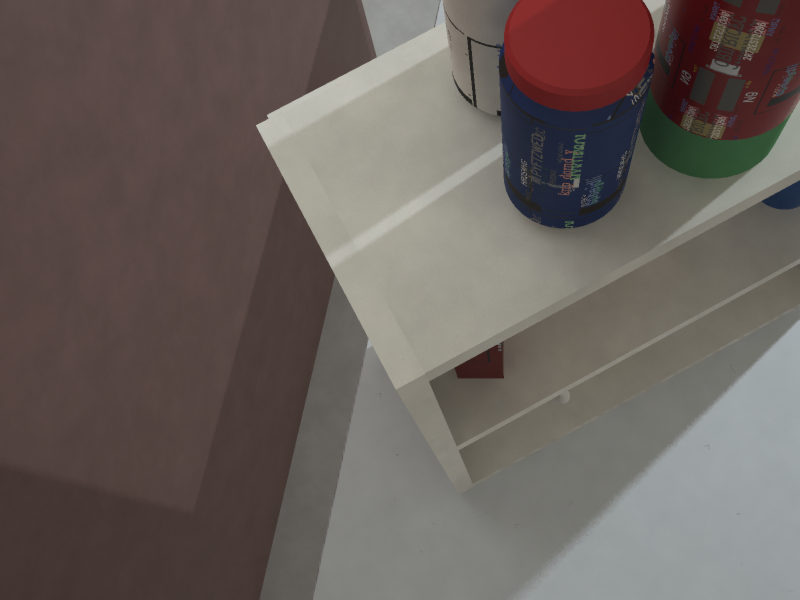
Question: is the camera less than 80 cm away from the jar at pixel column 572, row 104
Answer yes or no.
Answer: yes

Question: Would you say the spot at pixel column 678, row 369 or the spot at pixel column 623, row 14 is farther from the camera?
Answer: the spot at pixel column 678, row 369

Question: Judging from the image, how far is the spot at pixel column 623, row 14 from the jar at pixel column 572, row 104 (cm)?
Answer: approx. 4.4 cm

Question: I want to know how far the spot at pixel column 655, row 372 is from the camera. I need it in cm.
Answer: approx. 85.2 cm

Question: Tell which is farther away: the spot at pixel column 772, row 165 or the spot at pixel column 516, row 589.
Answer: the spot at pixel column 516, row 589

